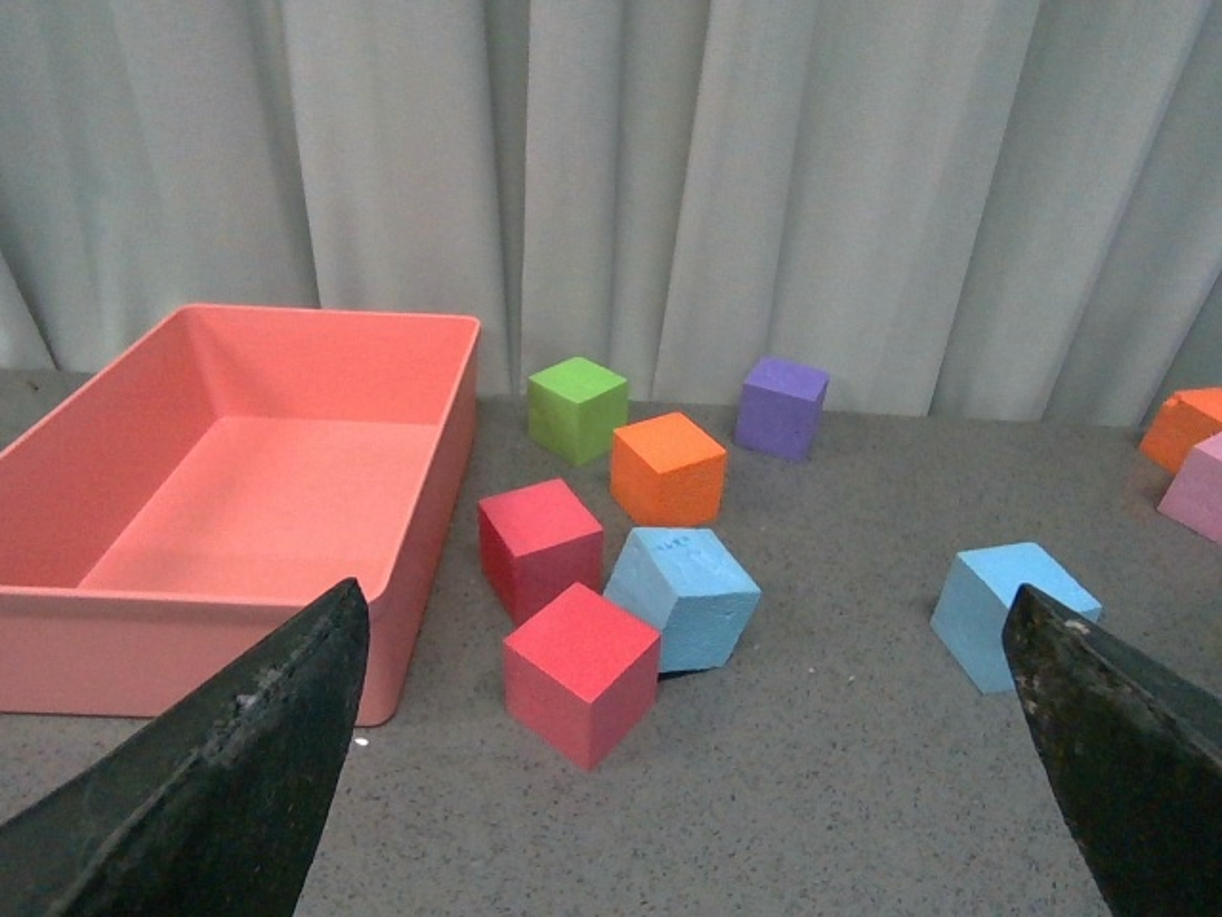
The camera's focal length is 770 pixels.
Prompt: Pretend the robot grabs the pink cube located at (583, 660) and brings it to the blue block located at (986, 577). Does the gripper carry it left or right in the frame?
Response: right

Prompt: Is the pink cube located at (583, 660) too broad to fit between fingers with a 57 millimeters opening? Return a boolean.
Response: true

